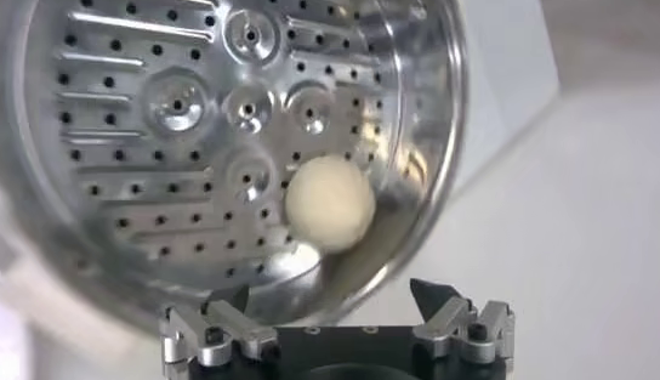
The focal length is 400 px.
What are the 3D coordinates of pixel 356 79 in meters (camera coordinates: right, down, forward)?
(0.021, -0.090, 0.329)

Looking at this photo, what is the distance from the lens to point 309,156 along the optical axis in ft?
1.052

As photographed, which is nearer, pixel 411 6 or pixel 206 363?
pixel 206 363

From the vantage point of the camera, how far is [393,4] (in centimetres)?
30.4

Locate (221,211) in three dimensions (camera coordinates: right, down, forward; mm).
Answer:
(-81, 16, 293)

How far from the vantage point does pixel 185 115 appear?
27.0 centimetres

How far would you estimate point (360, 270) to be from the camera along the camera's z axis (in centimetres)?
31.0

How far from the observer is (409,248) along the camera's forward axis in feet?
1.024

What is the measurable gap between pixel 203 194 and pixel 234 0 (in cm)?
13.7

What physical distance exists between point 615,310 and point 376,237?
0.278 m

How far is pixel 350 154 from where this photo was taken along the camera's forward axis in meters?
0.338

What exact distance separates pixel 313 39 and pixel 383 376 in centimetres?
25.0

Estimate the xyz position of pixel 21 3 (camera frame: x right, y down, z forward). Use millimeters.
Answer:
(-153, -93, 192)

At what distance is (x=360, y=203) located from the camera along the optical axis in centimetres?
30.9

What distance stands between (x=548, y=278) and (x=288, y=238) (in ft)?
1.073

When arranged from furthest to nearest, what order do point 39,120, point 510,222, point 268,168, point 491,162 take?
1. point 491,162
2. point 510,222
3. point 268,168
4. point 39,120

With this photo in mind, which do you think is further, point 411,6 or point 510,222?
point 510,222

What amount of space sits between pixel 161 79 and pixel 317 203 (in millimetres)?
137

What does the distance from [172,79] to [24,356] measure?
0.990 ft

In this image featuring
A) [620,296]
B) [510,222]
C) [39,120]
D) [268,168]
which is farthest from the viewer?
[510,222]

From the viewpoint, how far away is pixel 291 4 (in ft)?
0.969

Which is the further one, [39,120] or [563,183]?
[563,183]

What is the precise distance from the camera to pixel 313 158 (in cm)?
32.0
